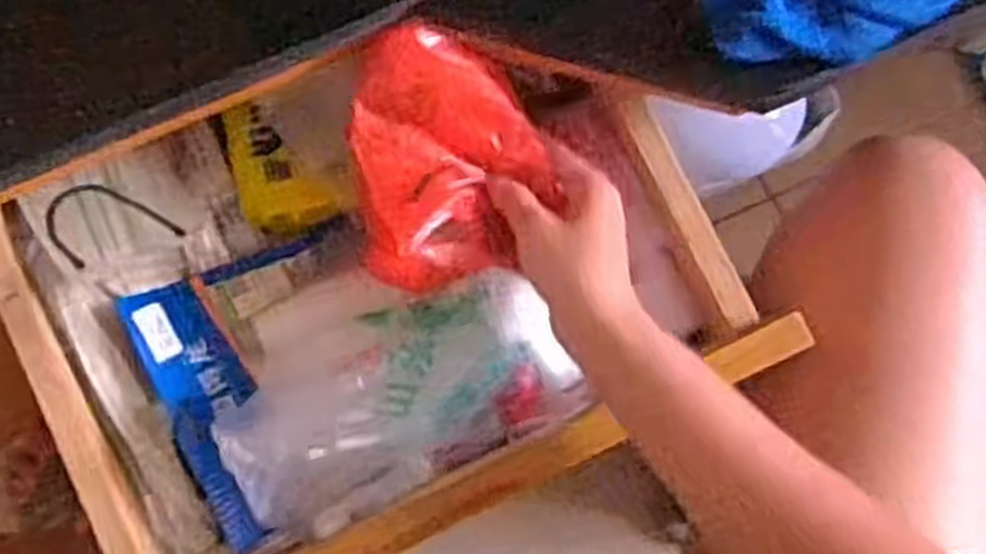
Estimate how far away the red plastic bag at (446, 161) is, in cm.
54.2
